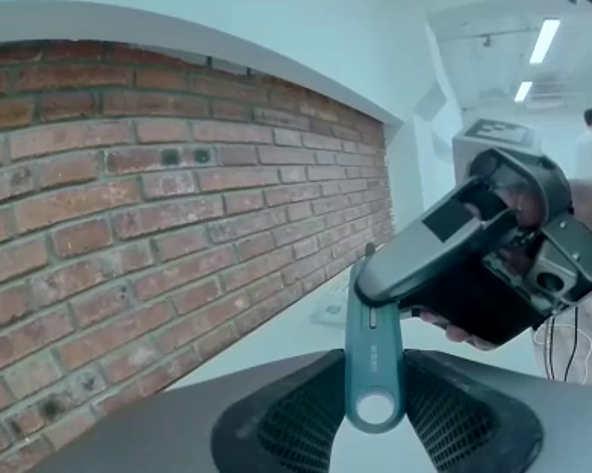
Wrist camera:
What's the z-distance of the surface at (498, 96) from the camera? (in mm) Roughly is fine.
=> 3234
Locate the utility knife and estimate the distance from the camera (mm).
=> (376, 366), 96 mm
